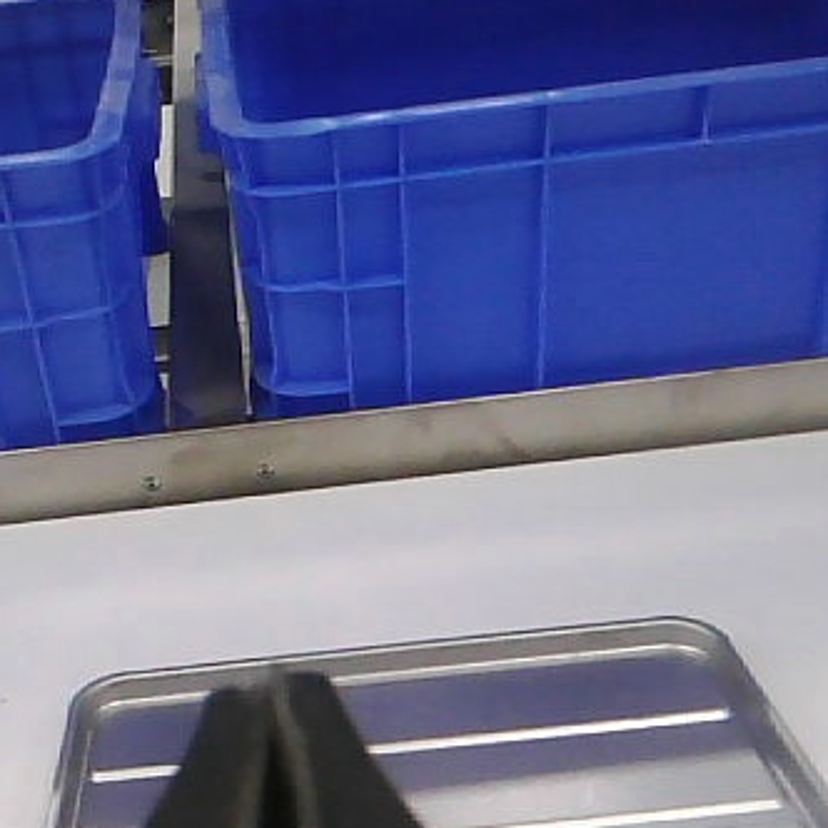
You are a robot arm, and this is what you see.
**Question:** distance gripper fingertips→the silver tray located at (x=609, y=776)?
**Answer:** 30.8 cm.

